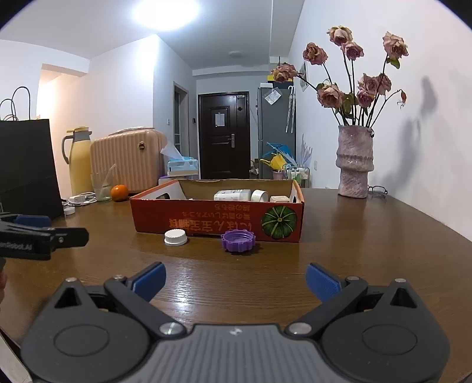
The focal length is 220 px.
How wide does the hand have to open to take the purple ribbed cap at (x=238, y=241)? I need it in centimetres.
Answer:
5.2
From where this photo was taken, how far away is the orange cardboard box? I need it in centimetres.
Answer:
37.7
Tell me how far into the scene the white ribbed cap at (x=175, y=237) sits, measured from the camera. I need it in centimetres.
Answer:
35.5
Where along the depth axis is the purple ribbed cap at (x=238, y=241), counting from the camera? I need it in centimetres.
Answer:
32.8
